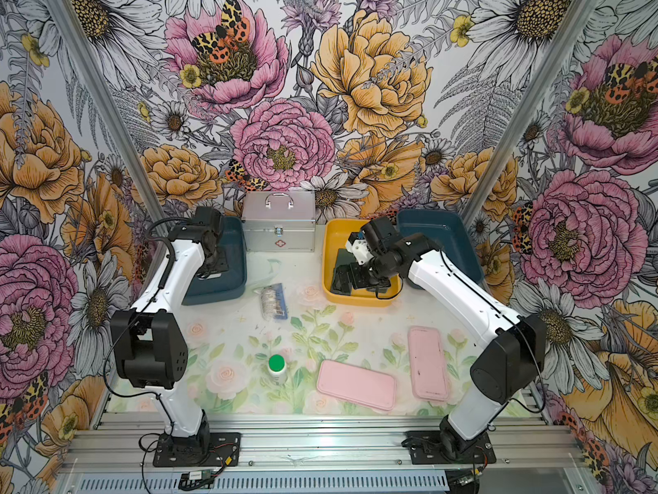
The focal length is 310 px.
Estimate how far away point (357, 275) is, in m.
0.739
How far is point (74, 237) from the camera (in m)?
0.779
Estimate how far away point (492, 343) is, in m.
0.449
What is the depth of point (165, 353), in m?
0.500
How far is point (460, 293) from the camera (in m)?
0.510
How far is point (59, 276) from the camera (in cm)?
72.8
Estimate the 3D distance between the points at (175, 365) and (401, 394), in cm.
60.7
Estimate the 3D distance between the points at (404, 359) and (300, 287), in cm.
39.1
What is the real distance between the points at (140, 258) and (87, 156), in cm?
38.5
